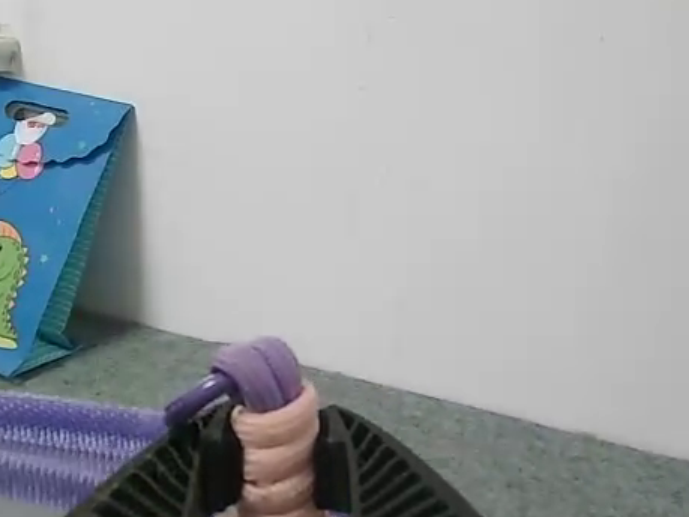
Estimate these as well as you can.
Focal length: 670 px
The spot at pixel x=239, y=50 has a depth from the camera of 569 millimeters.
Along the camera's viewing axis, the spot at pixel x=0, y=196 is 630 millimeters out.
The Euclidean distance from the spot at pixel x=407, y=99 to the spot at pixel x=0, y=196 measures 389 millimeters.
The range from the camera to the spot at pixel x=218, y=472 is 108 millimeters.
